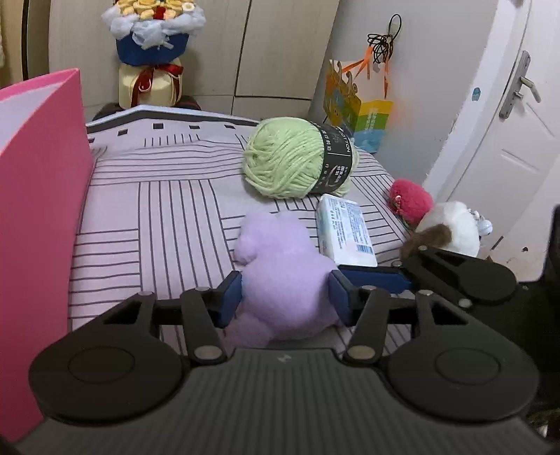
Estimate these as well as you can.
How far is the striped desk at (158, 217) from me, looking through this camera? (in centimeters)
approximately 21 cm

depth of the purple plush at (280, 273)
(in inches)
approximately 6 in

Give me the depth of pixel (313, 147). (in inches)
approximately 9 in

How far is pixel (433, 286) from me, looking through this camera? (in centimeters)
approximately 13 cm

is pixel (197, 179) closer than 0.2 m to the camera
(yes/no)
no

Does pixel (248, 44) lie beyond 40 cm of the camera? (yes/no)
yes

